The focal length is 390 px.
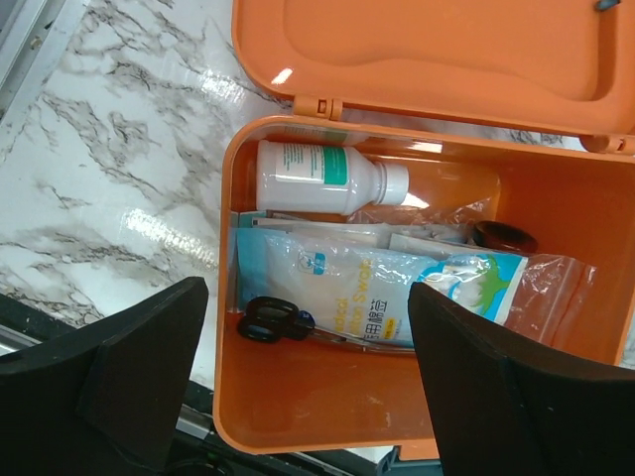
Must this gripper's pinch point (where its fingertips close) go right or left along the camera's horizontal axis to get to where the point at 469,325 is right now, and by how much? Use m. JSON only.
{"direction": "right", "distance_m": 0.043}

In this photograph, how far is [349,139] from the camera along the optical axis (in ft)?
0.693

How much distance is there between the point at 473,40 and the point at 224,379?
0.214m

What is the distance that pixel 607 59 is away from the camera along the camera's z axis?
0.673 feet

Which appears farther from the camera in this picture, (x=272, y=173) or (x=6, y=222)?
(x=6, y=222)

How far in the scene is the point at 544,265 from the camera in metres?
0.241

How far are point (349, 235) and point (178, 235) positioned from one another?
4.92 inches

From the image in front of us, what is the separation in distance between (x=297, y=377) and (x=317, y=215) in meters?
0.111

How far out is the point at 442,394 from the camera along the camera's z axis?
10.6 cm

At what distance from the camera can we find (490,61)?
201 millimetres

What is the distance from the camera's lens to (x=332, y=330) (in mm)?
269

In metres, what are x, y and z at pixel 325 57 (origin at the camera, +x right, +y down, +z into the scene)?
(0.003, -0.087, 0.182)

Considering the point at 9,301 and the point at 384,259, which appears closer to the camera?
the point at 384,259

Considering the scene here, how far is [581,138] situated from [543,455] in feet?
0.568

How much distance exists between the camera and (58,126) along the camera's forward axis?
252mm

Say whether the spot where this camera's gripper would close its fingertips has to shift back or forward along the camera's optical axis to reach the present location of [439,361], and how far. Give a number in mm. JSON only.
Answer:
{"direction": "back", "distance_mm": 40}

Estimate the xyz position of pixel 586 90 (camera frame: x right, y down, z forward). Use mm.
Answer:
(144, -82, 208)

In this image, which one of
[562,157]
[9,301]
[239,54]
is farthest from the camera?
[9,301]

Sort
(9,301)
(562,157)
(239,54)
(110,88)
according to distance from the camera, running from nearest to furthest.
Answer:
(239,54) < (562,157) < (110,88) < (9,301)

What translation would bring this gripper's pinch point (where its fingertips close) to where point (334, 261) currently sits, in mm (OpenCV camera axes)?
(16, -7, 97)

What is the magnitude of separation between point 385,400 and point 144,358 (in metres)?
0.172

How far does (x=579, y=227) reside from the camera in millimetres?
234

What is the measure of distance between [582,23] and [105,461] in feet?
0.926

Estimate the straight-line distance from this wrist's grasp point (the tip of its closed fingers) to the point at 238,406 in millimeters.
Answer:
96

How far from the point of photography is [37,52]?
24.9cm

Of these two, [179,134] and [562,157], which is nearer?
[562,157]

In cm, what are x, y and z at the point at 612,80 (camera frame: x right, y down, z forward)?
(15.3, -8.5, 20.1)
